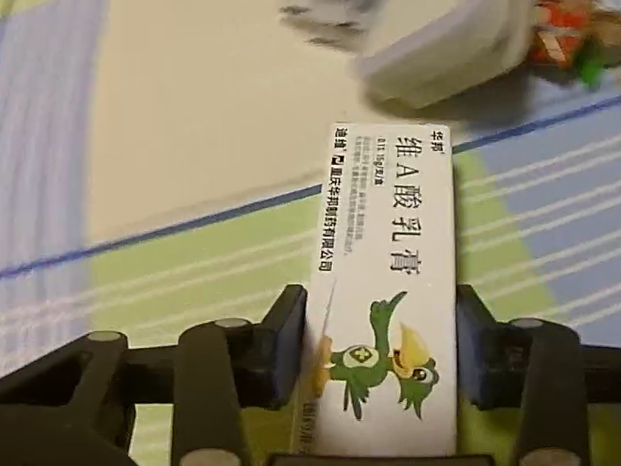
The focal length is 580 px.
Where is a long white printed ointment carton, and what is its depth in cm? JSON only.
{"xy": [377, 392], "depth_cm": 12.6}
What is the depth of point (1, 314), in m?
0.175
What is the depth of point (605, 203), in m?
0.190
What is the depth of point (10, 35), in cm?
26.9
